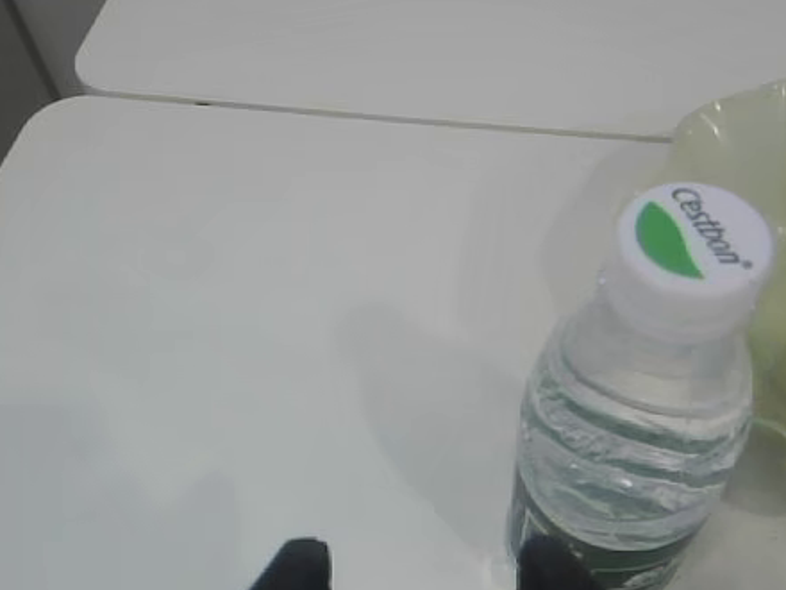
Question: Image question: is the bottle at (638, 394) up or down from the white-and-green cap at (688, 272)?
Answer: Down.

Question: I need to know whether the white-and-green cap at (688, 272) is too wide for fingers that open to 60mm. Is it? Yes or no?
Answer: No.

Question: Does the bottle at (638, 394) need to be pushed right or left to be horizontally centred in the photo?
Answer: Left.

